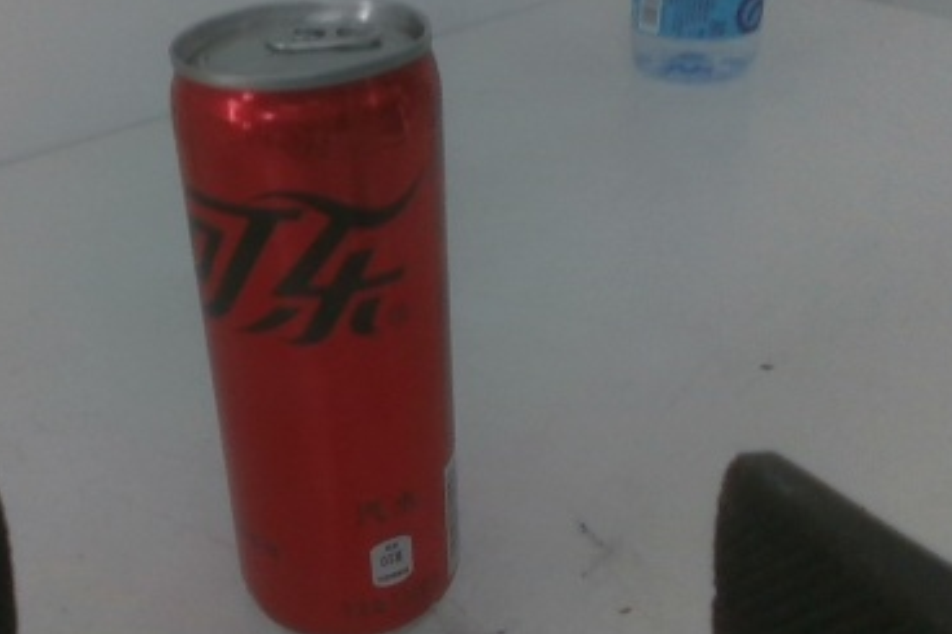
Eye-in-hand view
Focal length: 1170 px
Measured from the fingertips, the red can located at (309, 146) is 0.109 m away.
